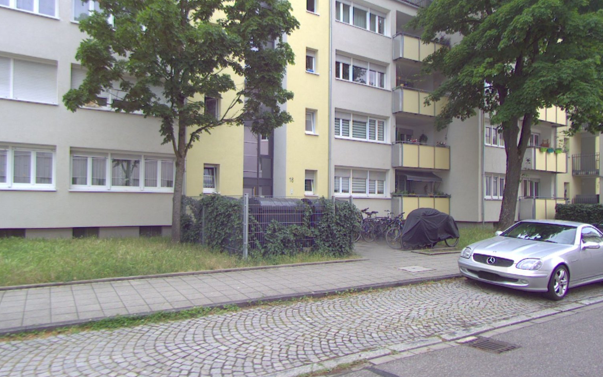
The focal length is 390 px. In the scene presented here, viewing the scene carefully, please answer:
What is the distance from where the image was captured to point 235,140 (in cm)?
1627

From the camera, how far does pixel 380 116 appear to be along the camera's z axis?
70.7 feet

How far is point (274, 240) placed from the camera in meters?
8.94

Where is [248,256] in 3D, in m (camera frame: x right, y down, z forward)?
(-1.18, 1.44, 8.55)

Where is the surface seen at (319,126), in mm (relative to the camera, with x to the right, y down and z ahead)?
(829, -2819, 18796)

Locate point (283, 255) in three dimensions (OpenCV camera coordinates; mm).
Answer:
(-417, 1465, 8892)

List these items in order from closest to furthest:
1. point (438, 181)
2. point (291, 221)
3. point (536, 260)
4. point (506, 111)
point (536, 260) → point (291, 221) → point (506, 111) → point (438, 181)

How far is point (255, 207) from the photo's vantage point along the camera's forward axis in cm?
903

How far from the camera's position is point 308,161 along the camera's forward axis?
723 inches

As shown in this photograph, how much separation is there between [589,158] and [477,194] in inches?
530

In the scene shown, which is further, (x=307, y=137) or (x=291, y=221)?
(x=307, y=137)

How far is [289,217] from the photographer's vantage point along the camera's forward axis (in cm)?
936

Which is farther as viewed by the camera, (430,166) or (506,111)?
(430,166)

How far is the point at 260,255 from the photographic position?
8716 mm

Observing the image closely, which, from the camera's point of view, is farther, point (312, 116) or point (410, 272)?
point (312, 116)

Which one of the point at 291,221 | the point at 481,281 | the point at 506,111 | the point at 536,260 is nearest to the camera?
the point at 536,260

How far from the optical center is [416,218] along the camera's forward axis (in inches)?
476

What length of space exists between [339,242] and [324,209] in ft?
2.95

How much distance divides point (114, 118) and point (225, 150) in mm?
4361

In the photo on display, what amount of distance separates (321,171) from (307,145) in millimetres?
1394

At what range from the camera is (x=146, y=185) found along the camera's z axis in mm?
14493

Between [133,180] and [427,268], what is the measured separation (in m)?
10.9

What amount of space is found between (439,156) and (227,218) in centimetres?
1649
